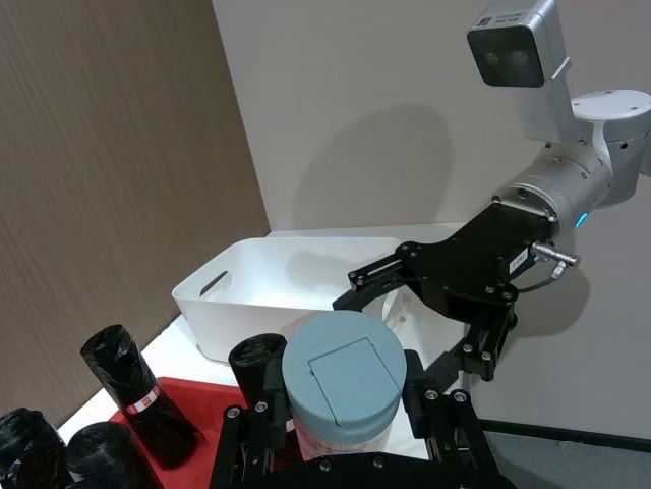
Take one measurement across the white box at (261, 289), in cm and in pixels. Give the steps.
Physical size: about 28.9 cm
Endpoints: (190, 326), (365, 237)
Apparent size = sqrt((365 - 190)^2 + (326 - 237)^2) = 196 px
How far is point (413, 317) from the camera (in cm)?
60.7
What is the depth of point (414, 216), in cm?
90.4
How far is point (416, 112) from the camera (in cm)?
80.5
